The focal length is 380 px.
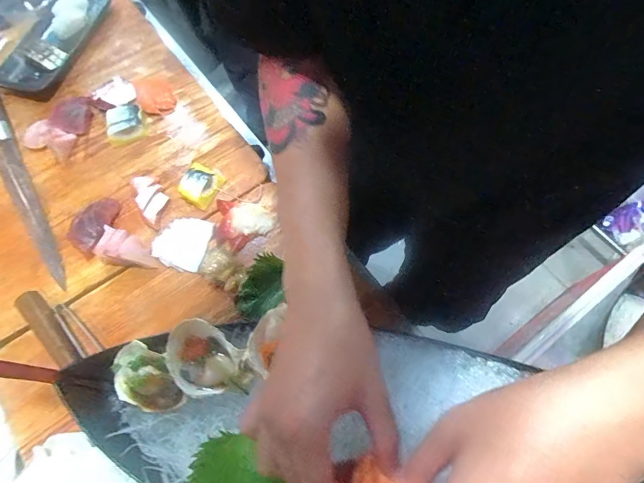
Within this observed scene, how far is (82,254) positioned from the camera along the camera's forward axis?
0.454 m

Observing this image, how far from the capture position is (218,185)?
0.485 metres

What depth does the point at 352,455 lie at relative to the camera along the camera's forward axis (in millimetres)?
274

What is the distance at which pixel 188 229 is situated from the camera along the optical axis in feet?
1.527

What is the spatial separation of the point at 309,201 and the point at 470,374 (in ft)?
0.723

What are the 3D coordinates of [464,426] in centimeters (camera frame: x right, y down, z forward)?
(7.5, 9.7, 19.6)

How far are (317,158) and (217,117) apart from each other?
0.308m

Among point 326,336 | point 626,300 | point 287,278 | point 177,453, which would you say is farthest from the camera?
point 626,300

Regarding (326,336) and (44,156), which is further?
(44,156)

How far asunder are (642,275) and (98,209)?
1205 mm

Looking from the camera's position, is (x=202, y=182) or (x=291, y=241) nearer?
(x=291, y=241)

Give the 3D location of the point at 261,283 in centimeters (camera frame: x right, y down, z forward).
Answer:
(-6.9, 4.7, 42.7)

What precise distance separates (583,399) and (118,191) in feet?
1.692

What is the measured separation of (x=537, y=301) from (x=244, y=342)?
3.958 feet

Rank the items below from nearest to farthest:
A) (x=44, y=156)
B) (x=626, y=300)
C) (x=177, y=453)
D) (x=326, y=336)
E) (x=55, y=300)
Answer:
(x=326, y=336) → (x=177, y=453) → (x=55, y=300) → (x=44, y=156) → (x=626, y=300)

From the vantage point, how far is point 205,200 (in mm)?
474

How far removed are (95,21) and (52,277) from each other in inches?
16.74

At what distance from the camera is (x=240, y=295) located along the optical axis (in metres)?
0.425

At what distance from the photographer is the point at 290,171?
295 mm

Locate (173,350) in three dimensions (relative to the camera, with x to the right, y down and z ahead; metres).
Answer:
(-0.129, 0.094, 0.327)

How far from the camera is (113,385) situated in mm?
328

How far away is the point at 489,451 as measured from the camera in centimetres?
17.7
